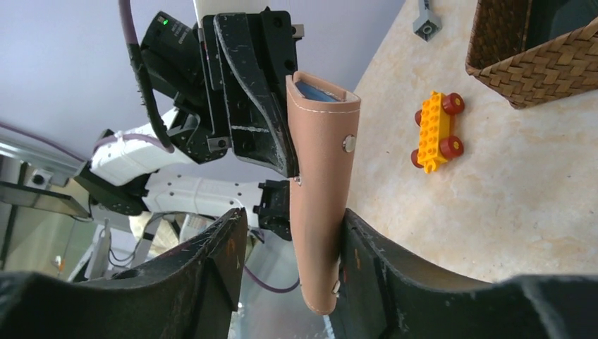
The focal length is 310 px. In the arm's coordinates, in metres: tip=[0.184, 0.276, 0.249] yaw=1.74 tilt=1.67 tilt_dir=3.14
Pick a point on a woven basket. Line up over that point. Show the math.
Woven basket: pixel (537, 75)
Where the gripper would land: (566, 326)
Gap right in the image ≈ 0.119 m, ignoring height (the point only appears left of the landing spot because of the viewpoint)
Gap up in the image ≈ 0.155 m
Image right, in the arm's axes = (cos(yaw), sin(yaw)) = (cos(1.74), sin(1.74)) = (-0.168, 0.986)
Image up, in the arm's axes = (-sin(yaw), cos(yaw)) = (-0.986, -0.168)
Move = gap right * image right + gap up * image up = 0.119 * (-0.168, 0.986) + 0.155 * (-0.986, -0.168) = (-0.173, 0.091) m
New position = tip + move = (0.184, 0.276) + (-0.173, 0.091) = (0.011, 0.367) m
Distance to move = sqrt((-0.173)^2 + 0.091^2) = 0.195 m
Already lined up (within 0.02 m)? 0.195 >= 0.02, so no
